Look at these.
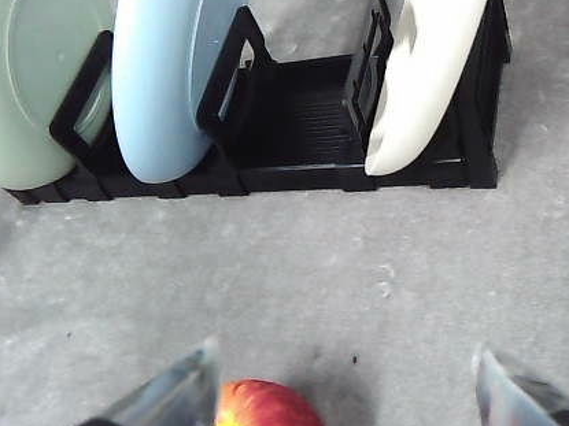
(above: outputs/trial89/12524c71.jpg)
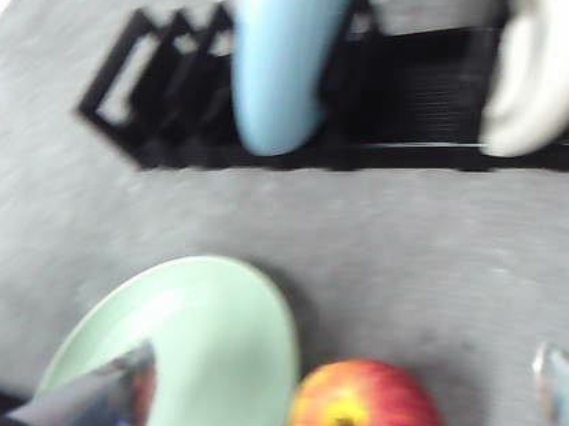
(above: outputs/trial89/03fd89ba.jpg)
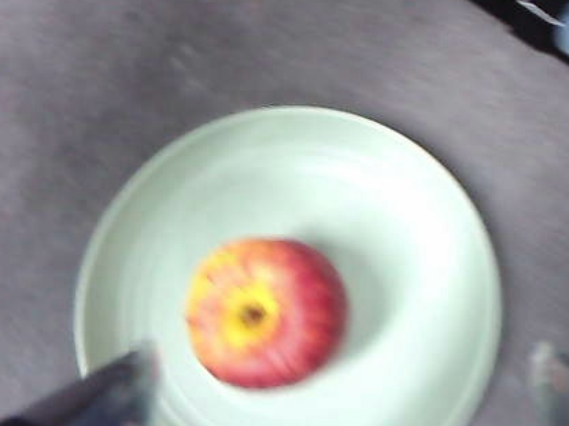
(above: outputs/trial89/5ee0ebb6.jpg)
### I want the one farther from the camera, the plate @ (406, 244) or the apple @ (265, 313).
the plate

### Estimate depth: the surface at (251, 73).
35.1 cm

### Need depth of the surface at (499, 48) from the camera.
33.1 cm

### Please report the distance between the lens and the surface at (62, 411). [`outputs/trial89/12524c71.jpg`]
41.2 cm

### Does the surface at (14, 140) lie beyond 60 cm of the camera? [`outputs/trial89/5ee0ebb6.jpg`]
nope

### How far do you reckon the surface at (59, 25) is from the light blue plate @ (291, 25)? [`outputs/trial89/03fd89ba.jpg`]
57.0 cm

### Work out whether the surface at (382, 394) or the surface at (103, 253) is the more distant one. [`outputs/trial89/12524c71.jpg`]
the surface at (103, 253)

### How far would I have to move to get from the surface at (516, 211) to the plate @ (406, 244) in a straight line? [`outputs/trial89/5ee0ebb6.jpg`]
6.0 cm

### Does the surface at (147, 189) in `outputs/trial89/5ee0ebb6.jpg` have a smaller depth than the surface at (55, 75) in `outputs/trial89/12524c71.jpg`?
yep

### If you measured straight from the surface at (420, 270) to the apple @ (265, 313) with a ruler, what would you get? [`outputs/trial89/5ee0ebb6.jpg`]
9.3 cm

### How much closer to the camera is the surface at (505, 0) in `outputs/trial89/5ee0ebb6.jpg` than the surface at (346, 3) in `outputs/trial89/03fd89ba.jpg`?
9.2 cm

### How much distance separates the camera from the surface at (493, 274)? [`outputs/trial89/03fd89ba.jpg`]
34.4 cm

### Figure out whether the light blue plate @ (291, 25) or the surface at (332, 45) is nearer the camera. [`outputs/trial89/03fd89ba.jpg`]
the light blue plate @ (291, 25)

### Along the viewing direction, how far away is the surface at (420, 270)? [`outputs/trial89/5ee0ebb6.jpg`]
30.1 cm

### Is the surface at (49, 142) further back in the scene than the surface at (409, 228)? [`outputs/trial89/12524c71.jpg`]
yep

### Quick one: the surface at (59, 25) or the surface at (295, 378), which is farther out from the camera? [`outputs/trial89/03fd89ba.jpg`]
the surface at (59, 25)

